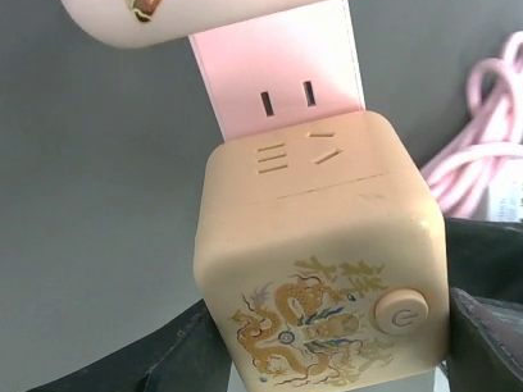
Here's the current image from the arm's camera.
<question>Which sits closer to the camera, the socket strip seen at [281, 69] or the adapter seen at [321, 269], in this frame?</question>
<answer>adapter</answer>
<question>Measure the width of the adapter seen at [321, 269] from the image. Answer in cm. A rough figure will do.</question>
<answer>6</answer>
